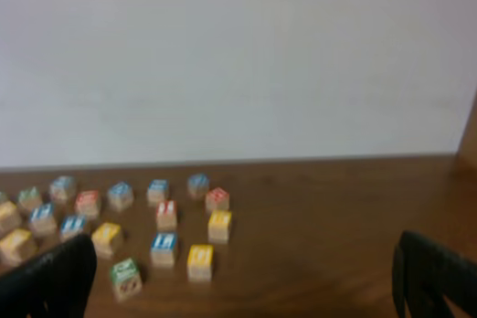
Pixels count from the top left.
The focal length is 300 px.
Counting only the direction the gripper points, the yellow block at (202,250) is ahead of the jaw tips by 23.2 cm.
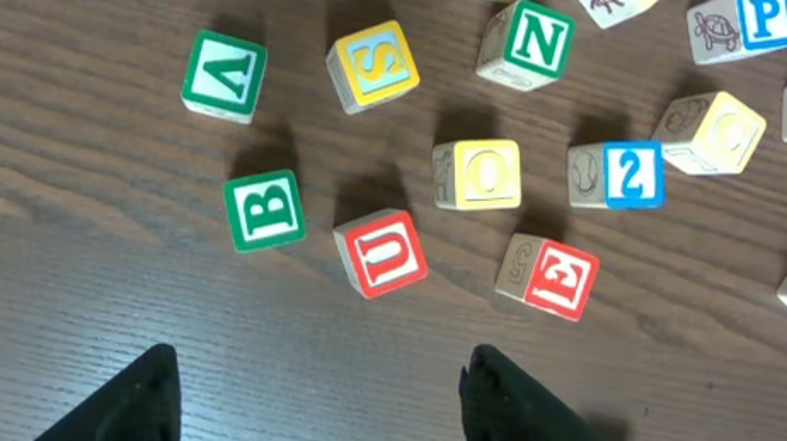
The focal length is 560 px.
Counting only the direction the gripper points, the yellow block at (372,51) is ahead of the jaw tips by 16.5 cm.
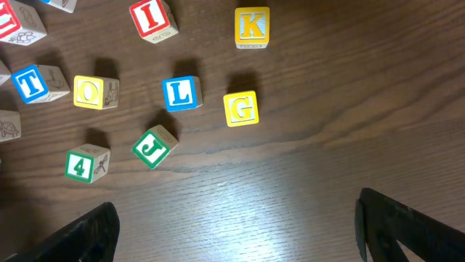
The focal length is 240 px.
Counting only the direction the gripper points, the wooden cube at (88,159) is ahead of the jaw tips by 13.3 cm.
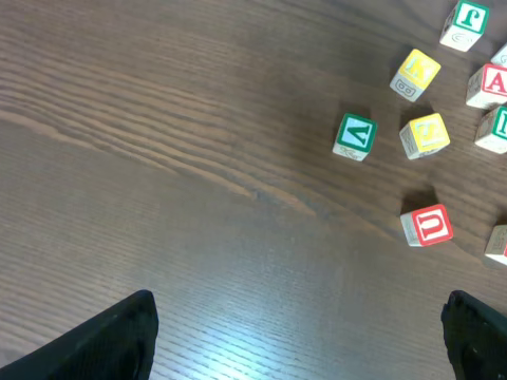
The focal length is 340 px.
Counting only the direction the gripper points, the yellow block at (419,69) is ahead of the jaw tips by 25.7 cm.
